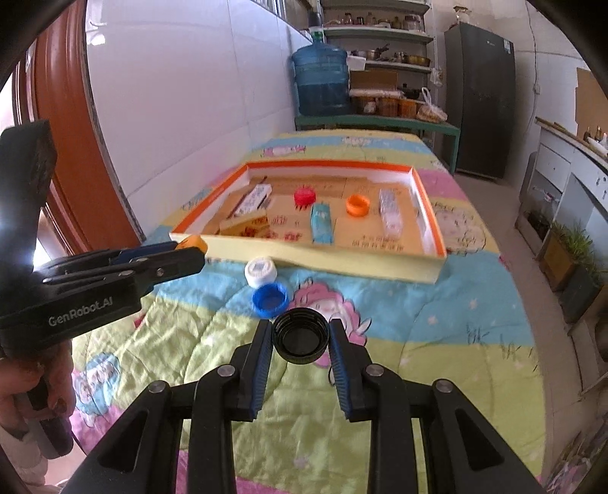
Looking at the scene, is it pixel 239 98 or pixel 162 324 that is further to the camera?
pixel 239 98

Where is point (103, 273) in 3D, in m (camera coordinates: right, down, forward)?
(-0.094, 0.003, 0.081)

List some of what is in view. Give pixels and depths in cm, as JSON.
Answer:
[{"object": "box", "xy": [322, 262], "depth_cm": 21.3}]

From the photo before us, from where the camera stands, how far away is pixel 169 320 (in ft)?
0.641

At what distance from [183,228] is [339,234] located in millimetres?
194

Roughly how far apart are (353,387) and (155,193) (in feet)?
1.288

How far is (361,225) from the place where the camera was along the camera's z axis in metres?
0.268

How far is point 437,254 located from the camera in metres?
0.193

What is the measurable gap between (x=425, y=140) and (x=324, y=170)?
6.342 ft

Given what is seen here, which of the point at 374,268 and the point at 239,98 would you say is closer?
the point at 374,268

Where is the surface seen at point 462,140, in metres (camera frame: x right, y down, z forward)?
(1.373, -1.071, 1.425)

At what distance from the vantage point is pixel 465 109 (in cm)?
122.5

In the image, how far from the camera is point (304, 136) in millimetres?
656

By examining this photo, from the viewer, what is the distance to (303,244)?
0.205 m

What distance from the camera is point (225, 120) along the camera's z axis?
468mm

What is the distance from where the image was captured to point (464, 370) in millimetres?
132

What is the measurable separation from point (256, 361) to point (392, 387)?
0.170 feet

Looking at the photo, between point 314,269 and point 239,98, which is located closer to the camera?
point 314,269
